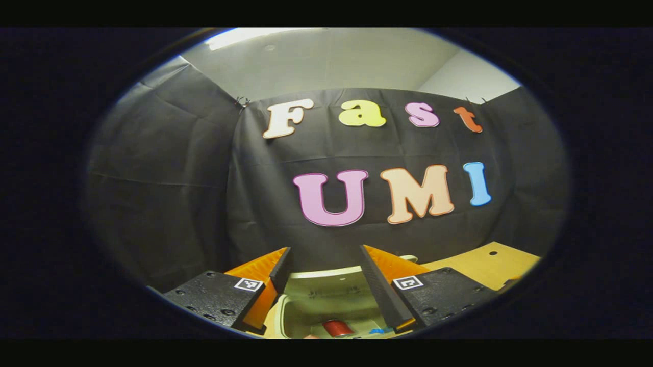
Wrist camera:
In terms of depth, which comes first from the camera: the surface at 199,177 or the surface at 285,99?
the surface at 199,177

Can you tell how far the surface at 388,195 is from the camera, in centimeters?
64.1 centimeters

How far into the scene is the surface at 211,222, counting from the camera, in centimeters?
59.2 centimeters

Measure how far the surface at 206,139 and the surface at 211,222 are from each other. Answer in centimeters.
44.3 centimeters

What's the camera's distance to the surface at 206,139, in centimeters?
56.4 centimeters

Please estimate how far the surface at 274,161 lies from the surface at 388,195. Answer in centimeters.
55.8 centimeters

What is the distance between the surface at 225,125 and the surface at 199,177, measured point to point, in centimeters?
35.9 centimeters

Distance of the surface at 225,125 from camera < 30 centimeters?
nope

